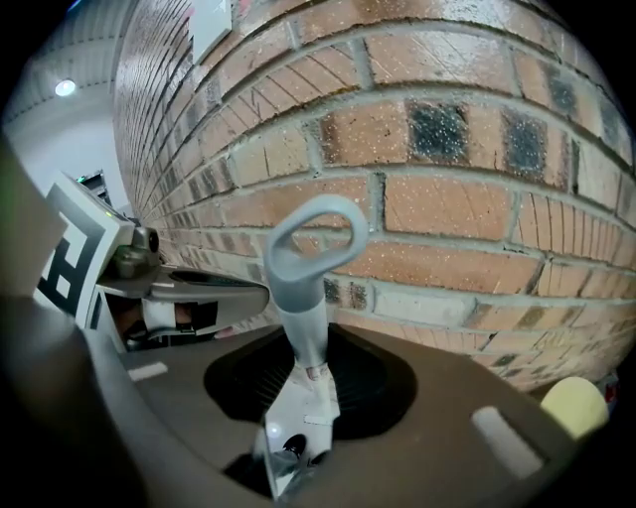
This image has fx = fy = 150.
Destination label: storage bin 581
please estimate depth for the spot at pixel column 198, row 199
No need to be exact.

about 249mm

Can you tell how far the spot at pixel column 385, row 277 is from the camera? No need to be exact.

about 154mm

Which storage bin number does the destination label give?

The label gives storage bin 581.

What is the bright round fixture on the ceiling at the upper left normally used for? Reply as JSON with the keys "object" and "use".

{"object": "ceiling light", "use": "lighting up a room"}

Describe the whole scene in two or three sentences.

A grey looped handle with a shiny metallic lower part stands in front of a dark, rounded shape on a brownish surface. Behind it is a brick wall, curved by the wide-angle lens. On the left are a black-and-white patterned panel, some equipment and a ceiling light.

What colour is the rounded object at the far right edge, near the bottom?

It is pale yellow.

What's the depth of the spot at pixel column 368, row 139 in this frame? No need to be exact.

about 98mm

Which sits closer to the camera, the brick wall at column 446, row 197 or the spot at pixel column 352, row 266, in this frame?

the brick wall at column 446, row 197

